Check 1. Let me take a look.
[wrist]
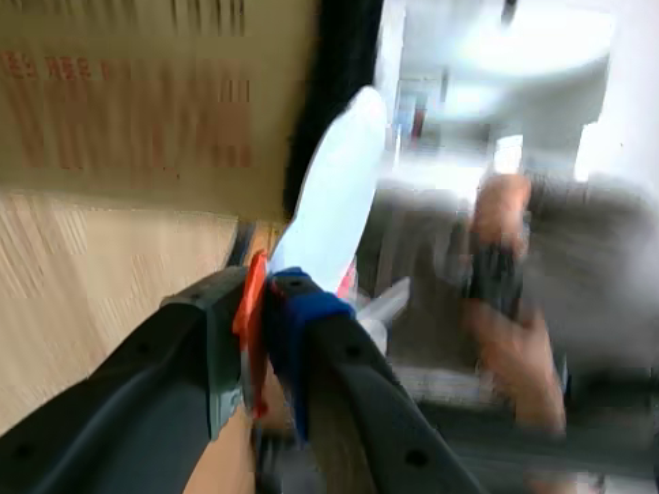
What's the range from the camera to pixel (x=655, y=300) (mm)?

914 mm

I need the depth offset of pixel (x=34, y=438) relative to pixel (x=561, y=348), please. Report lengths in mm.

-881 mm

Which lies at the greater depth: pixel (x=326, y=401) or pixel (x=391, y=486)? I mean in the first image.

pixel (x=326, y=401)

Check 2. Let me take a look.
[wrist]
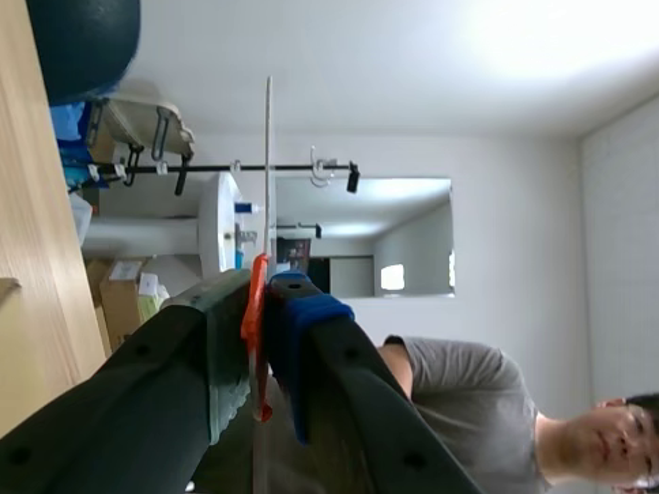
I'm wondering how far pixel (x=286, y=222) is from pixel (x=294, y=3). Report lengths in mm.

1410 mm

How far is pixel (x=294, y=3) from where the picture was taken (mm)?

1500 mm

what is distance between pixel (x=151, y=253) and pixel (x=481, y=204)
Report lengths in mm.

1532 mm

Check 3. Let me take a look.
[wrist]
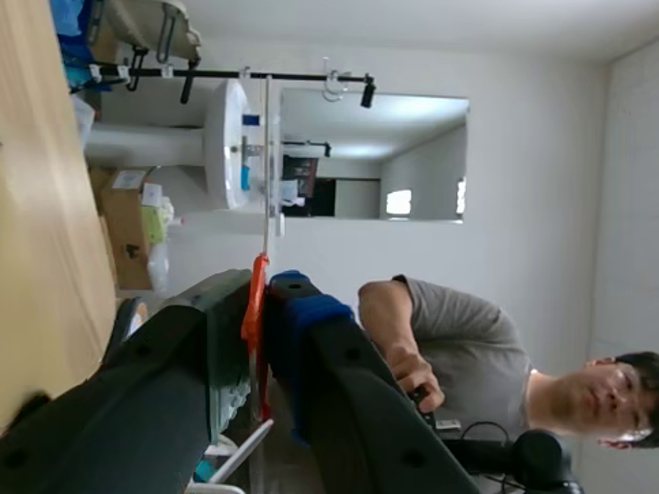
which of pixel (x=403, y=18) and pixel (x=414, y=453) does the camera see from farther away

pixel (x=403, y=18)

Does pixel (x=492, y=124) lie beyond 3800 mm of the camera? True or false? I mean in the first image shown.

false

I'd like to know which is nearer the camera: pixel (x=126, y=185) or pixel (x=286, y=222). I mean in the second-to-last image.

pixel (x=126, y=185)

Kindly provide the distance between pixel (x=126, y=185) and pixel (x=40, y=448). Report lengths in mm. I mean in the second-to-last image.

2447 mm

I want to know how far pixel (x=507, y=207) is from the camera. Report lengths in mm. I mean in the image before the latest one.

2580 mm

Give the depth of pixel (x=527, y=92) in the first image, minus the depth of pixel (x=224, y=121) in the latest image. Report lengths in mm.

335 mm

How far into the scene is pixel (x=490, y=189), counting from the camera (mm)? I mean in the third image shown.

2505 mm

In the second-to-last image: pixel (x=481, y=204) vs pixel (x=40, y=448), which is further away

pixel (x=481, y=204)

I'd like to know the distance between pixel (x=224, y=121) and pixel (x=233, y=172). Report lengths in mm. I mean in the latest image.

234 mm

